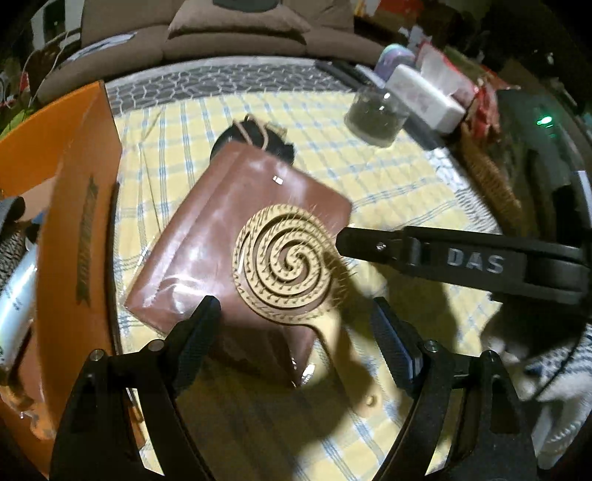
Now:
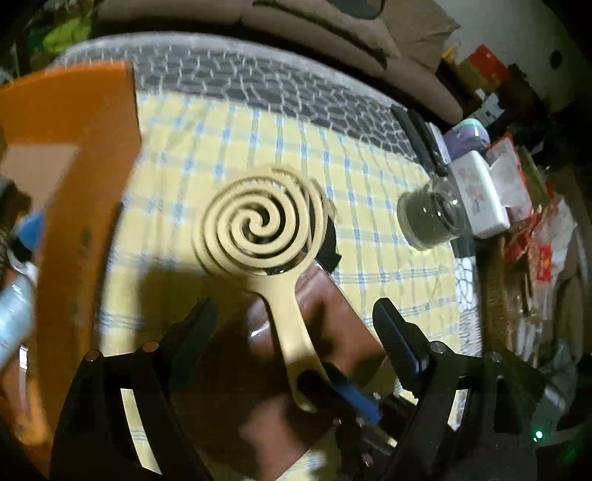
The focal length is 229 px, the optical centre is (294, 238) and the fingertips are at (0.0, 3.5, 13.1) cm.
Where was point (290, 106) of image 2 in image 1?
[227, 88]
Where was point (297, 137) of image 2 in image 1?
[239, 103]
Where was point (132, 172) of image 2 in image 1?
[120, 162]
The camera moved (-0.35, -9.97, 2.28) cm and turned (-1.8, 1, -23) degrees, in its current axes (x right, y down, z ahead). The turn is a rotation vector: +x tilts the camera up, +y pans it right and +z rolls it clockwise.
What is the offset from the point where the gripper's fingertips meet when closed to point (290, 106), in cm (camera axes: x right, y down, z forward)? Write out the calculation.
Match in image 1: (227, 88)
Lens distortion: too large to triangulate
Depth ≈ 27.0 cm
Right of the camera ≈ -0.5 cm
Down from the camera ≈ -17.6 cm
Offset = (right, down, depth) - fingertips = (-0.5, -17.6, 27.0) - (0.0, 3.5, 13.1) = (-0.5, -21.1, 13.9) cm
Between the fingers? no
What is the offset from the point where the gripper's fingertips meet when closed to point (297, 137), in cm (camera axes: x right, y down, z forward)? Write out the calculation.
Match in image 1: (239, 103)
Lens distortion: too large to triangulate
Depth ≈ 25.1 cm
Right of the camera ≈ 0.4 cm
Down from the camera ≈ -12.0 cm
Offset = (right, down, depth) - fingertips = (0.4, -12.0, 25.1) - (0.0, 3.5, 13.1) = (0.4, -15.5, 12.0) cm
Between the fingers? no
